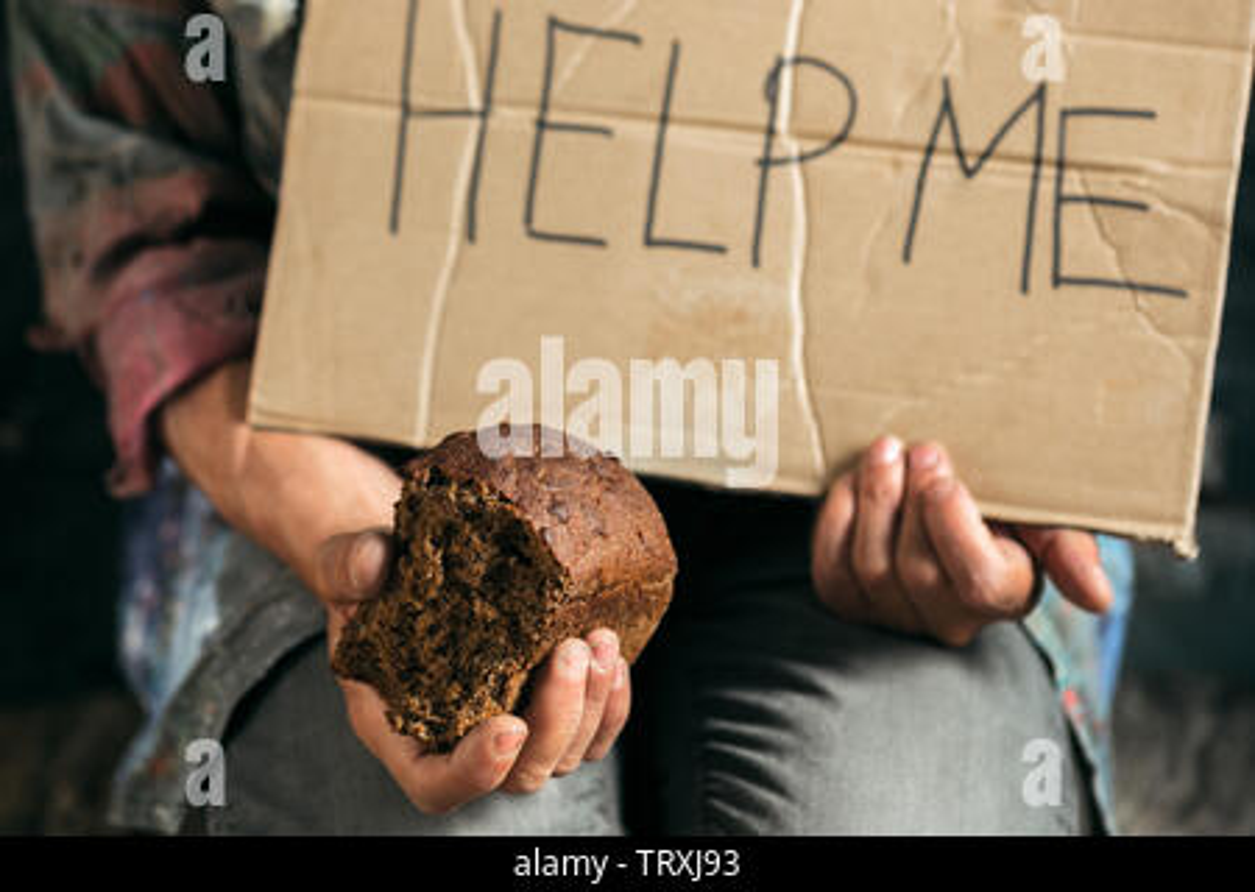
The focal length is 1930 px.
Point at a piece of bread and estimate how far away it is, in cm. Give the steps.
Position in the image: (503, 578)
Endpoints: (369, 684), (631, 475)
Size in pixels = √((631 - 369)² + (684 - 475)²) = 335 px
Physical size ≈ 13.0 cm
Distance from the camera = focal length · physical size / size in pixels = 1930 · 13.0 / 335 = 74.9 cm
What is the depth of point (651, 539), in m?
0.774
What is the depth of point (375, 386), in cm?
86.8
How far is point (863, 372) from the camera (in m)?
0.851
